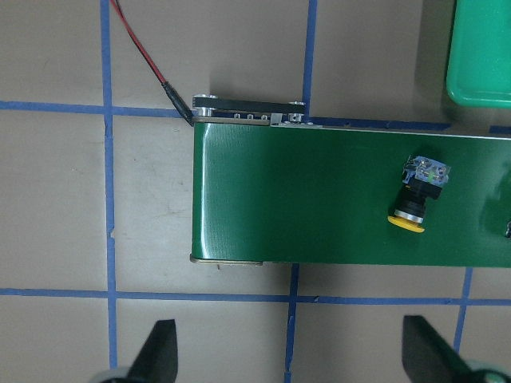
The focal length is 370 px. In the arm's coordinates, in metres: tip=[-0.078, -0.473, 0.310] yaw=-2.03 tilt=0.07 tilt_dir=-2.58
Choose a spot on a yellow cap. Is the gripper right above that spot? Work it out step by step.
Yellow cap: at (398, 221)
Spot straight below the gripper: (258, 213)
Error right in the picture ≈ 0.150 m
Error up in the picture ≈ -0.012 m
Picture right, in the arm's axes = (cos(yaw), sin(yaw)) = (cos(-2.03), sin(-2.03)) = (-0.443, -0.896)
Picture up, in the arm's axes = (-sin(yaw), cos(yaw)) = (0.896, -0.443)
Move = error right × picture right + error up × picture up = 0.150 × (-0.443, -0.896) + (-0.012) × (0.896, -0.443) = (-0.077, -0.129) m
Goal = tip + move = (-0.078, -0.473) + (-0.077, -0.129) = (-0.155, -0.602) m
Length of the move = √((-0.077)² + (-0.129)²) = 0.150 m
Lined up (within 0.02 m)? 0.150 ≥ 0.02, so no
